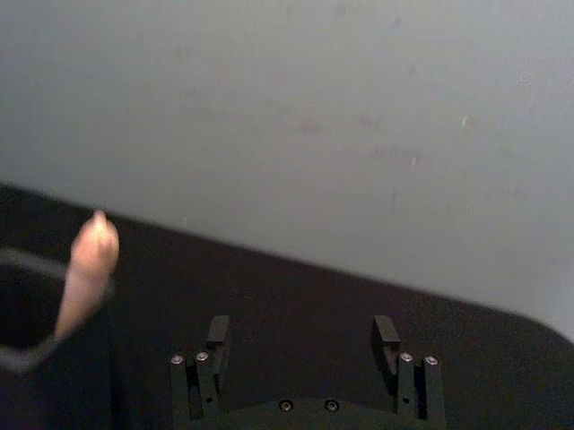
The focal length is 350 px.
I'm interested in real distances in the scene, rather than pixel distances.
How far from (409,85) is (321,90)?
3.52 inches

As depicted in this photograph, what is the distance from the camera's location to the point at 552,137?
1.147 ft

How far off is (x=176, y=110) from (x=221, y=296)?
0.732 ft

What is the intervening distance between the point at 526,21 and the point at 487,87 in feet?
0.195

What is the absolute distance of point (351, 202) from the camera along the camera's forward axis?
41.7 centimetres

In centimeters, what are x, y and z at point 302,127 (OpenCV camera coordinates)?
(2.0, -9.8, 39.4)

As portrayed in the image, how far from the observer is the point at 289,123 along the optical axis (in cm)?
39.5

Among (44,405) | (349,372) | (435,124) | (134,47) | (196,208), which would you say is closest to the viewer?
(44,405)

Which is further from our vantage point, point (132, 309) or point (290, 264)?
point (290, 264)

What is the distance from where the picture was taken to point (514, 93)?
341mm

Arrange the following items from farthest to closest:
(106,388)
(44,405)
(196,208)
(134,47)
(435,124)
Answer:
(196,208) → (134,47) → (435,124) → (106,388) → (44,405)

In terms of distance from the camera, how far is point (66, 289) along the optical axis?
149mm

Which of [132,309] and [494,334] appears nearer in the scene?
[132,309]

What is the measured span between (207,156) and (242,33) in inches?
5.62

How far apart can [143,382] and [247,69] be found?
1.033ft

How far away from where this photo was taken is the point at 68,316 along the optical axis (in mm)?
152

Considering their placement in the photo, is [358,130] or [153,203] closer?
[358,130]

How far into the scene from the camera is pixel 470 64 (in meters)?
0.339

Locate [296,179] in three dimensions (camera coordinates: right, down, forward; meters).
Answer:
(0.013, -0.042, 0.419)

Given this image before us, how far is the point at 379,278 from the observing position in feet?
1.472

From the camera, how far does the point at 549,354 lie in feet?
1.203

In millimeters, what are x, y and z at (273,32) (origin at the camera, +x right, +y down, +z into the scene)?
(-12, -189, 362)

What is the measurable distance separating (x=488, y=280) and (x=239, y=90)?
1.209 ft
